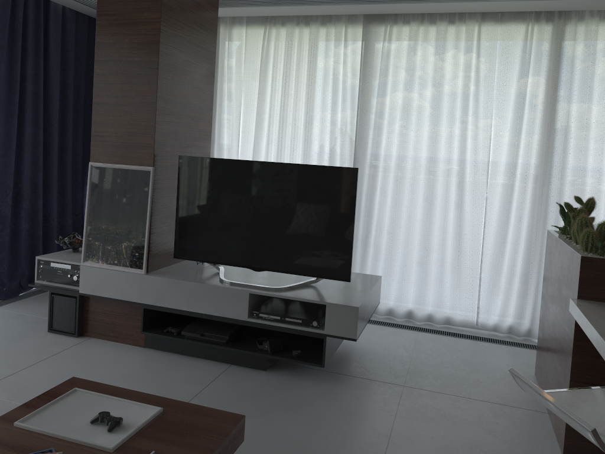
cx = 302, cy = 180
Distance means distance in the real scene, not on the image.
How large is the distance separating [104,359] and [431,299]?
8.46 ft

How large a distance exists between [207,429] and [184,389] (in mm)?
1119

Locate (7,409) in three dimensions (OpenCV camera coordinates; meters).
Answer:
(-1.46, 1.13, 2.58)

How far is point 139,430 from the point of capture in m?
1.84

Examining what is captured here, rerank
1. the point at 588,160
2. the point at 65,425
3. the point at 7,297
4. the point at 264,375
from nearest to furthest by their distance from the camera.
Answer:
the point at 65,425, the point at 264,375, the point at 588,160, the point at 7,297

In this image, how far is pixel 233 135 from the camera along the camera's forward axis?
489cm

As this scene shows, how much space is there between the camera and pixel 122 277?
3440 millimetres

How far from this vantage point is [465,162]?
13.9 feet

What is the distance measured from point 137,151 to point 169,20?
891 mm

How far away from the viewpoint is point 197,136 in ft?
12.9

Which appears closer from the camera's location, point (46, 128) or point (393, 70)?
point (393, 70)

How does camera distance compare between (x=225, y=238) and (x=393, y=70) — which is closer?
(x=225, y=238)

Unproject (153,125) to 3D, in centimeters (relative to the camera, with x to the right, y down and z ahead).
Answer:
(-97, -36, 340)

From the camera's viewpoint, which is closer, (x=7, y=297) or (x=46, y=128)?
(x=7, y=297)

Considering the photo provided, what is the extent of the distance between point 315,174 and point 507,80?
193 centimetres

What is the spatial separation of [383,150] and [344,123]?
0.41 metres

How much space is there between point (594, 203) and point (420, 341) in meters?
1.67

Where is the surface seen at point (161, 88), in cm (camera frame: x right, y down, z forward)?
(-93, -60, 343)

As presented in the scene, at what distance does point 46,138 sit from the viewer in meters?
4.71

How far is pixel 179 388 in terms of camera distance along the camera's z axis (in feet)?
9.61

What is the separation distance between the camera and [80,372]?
3.04 meters

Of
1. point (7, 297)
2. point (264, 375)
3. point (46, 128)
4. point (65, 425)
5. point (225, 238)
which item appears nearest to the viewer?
point (65, 425)

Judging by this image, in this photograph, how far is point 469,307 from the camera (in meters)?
4.27
